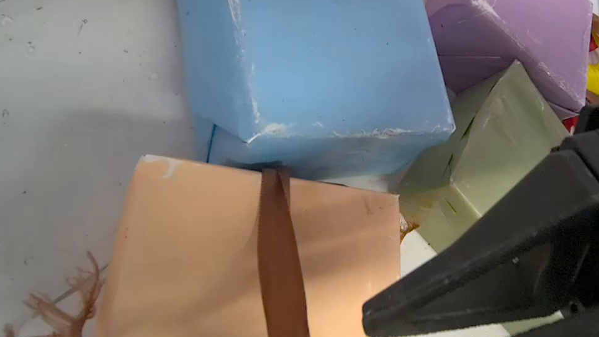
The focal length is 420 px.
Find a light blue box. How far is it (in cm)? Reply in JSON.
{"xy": [315, 87], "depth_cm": 20.1}
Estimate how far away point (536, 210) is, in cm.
12.4
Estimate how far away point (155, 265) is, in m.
0.16
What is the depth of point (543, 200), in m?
0.12
